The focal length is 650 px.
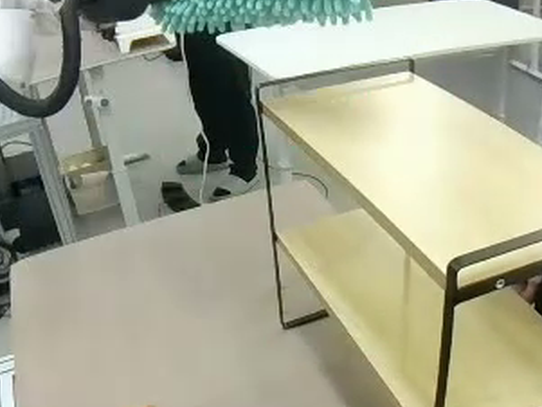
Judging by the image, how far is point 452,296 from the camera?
0.429m

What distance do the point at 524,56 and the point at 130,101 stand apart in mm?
2273

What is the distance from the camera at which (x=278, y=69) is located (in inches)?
76.67

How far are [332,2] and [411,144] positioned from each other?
159 mm

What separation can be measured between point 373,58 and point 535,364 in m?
1.486

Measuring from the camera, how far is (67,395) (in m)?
0.840

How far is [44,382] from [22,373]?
1.77 inches

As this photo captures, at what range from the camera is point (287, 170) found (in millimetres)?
2673

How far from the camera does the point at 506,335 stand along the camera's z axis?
0.633m

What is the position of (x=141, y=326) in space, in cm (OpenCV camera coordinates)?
(-19.6, 18.3, 95.2)

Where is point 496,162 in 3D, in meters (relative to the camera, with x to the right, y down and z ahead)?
(0.205, -0.041, 0.571)

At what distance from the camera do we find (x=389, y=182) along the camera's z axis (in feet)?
1.813

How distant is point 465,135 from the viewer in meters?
0.629

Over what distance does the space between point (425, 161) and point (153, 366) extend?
497 millimetres

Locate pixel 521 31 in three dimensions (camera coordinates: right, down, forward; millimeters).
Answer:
(886, -636, 2167)

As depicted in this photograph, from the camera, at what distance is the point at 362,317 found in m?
0.681

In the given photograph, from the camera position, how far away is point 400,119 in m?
0.671

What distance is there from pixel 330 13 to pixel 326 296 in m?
0.306
